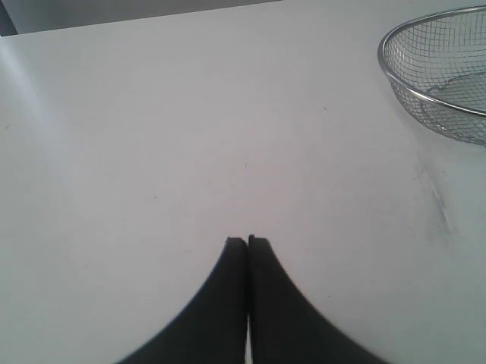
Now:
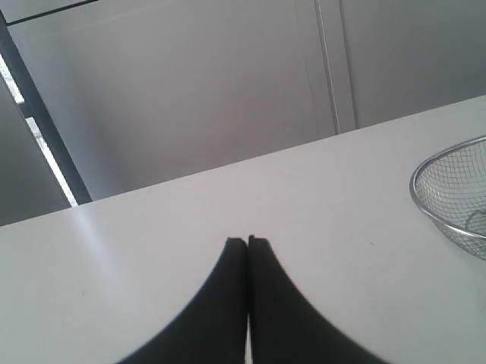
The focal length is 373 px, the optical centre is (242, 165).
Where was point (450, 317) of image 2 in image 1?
[389, 178]
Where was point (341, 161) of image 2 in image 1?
[308, 25]
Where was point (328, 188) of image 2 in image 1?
[290, 51]
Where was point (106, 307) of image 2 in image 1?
[33, 144]
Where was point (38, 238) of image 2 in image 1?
out of view
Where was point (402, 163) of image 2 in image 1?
[371, 34]
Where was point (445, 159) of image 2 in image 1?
[419, 27]
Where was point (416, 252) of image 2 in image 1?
[368, 119]
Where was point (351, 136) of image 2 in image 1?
out of view
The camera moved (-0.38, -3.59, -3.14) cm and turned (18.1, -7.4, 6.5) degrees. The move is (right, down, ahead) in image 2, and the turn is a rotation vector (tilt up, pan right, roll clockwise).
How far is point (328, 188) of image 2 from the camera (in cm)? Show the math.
In image 1: (290, 51)
Lens distortion: small
With the camera's turn undone = (290, 51) rotated by (-18.1, 7.4, -6.5) degrees = (330, 164)
Shift in y = 164 - 188 = -24 px
Pixels from centre = 164 - 165 = -1 px
Depth = (focal length * move down - pixels from centre * move ahead) / shift = (373 * (-3.59) - (-1) * (-3.14)) / (-24) = (-1339.07 - 3.14) / (-24) = -1342.21 / (-24) = 55.9 cm
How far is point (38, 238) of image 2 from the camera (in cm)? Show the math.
In image 1: out of view, so can't triangulate
Depth by eye ~ 64.8 cm
